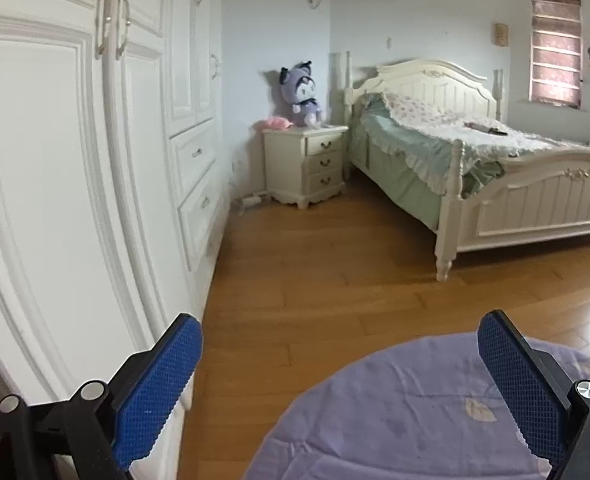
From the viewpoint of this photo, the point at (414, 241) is 2.0 metres away.
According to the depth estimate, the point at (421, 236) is 2.1 metres from the camera.
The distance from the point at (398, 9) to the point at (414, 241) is 2.5 metres.
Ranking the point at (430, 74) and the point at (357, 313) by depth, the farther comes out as the point at (430, 74).
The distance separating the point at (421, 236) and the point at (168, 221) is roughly 1.6 metres.
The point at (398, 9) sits 2.8 metres from the camera.
